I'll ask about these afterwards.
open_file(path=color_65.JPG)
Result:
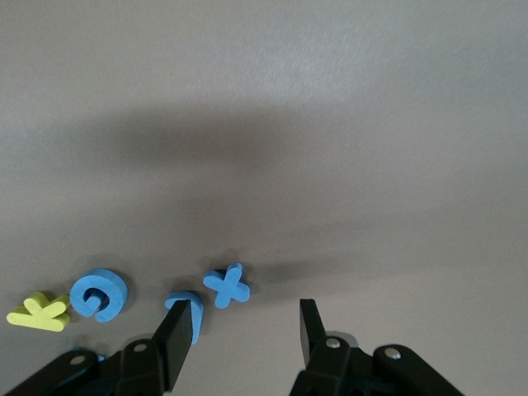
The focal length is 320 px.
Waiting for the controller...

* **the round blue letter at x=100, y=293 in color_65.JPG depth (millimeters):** 197
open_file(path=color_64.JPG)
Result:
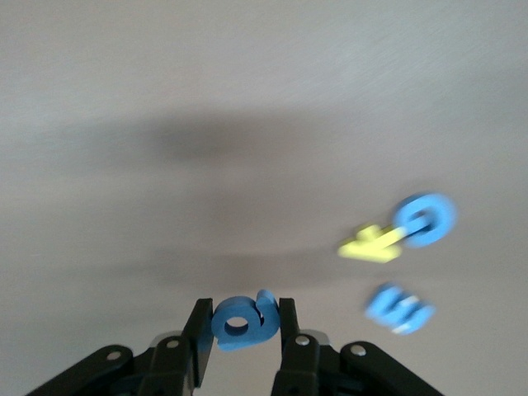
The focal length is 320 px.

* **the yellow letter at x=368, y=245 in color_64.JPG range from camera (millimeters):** 203
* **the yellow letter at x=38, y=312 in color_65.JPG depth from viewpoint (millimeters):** 194
